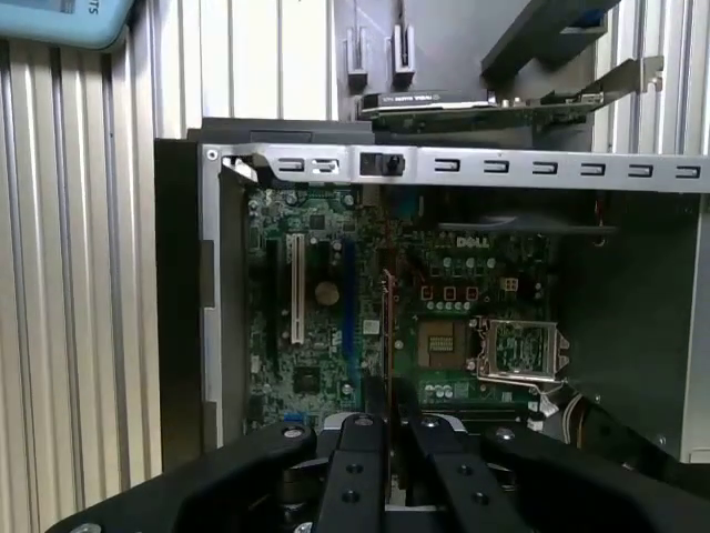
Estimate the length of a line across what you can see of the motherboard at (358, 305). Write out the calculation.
Actual span ≈ 24.6 cm
Endpoints: (249, 309), (551, 299)
Apparent span = √((551 - 249)² + (309 - 299)²) = 302 px
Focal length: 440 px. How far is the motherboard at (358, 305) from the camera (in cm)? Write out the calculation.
Distance from the camera = focal length × actual span / apparent span = 440 × 24.6 / 302 = 35.8 cm
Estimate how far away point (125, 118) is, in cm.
35.4
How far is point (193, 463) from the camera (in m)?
0.095
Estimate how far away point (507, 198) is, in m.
0.211
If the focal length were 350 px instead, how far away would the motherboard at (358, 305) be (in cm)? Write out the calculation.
Distance from the camera = focal length × actual span / apparent span = 350 × 24.6 / 302 = 28.5 cm
